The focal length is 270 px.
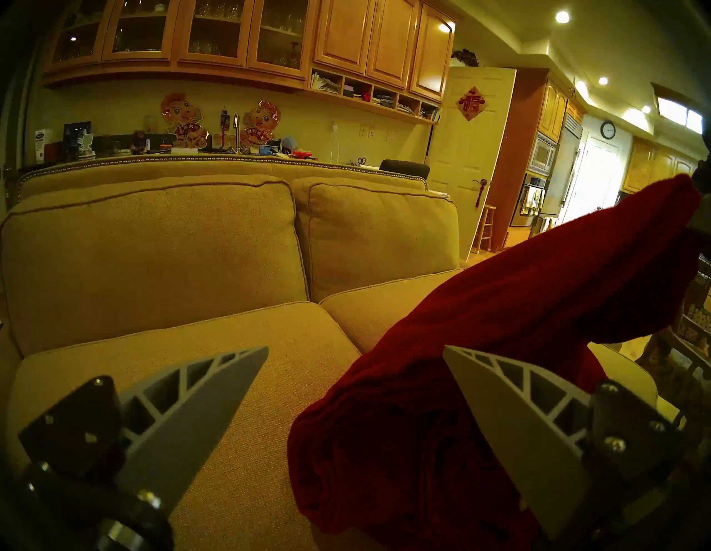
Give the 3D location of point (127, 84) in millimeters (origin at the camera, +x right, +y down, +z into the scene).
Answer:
(-1445, -1219, 1296)

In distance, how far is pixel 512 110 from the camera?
295.7cm

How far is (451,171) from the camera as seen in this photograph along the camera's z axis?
2.796m

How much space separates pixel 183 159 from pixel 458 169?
8.944ft

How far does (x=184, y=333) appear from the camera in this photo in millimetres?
426

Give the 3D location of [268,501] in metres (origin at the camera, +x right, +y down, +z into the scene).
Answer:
(-0.082, 0.210, 0.220)

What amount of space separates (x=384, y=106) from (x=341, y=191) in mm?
1855

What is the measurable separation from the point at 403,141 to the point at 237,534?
3025mm

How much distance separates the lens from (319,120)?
2115mm

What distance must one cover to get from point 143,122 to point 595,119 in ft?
19.818

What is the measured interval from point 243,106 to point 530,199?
3.534 metres

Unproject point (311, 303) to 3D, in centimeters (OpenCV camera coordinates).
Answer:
(-9.4, 5.9, 58.0)

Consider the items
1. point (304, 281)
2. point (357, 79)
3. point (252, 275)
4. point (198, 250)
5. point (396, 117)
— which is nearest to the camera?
point (198, 250)

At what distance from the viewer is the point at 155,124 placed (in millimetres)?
1517

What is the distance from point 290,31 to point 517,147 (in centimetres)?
284.1

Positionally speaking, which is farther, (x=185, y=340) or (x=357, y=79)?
(x=357, y=79)

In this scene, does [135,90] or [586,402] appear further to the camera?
[135,90]

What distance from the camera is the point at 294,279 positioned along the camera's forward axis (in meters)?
0.626

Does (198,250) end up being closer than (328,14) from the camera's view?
Yes

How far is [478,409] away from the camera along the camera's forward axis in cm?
8.3

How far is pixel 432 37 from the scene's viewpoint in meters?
1.984

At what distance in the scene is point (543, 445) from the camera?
0.055m

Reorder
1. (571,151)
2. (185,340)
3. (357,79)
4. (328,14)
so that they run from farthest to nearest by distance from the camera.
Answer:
(571,151) → (357,79) → (328,14) → (185,340)
